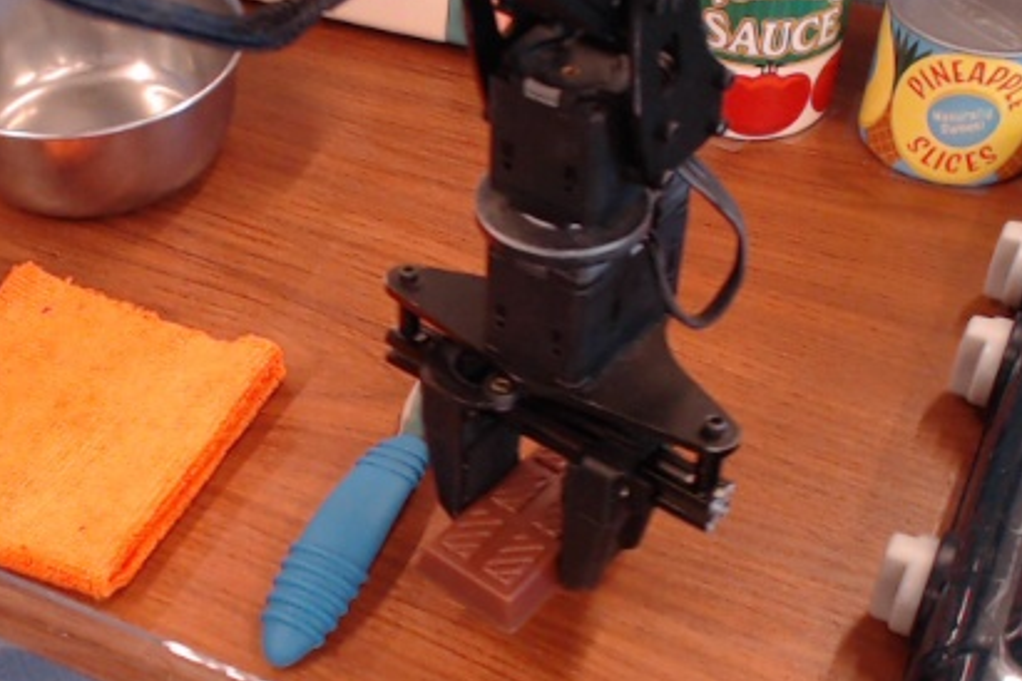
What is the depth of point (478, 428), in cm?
41.1
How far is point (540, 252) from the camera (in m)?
0.333
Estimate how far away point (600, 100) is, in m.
0.313
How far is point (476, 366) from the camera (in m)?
0.398
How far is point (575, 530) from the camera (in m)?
0.386
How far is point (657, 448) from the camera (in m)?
0.371
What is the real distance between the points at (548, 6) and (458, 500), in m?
0.158
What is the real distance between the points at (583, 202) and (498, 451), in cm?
11.0
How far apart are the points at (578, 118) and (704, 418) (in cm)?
8.3
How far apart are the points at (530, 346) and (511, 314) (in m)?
0.009
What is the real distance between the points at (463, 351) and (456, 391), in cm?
1.1
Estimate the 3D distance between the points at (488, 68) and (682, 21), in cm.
4.6
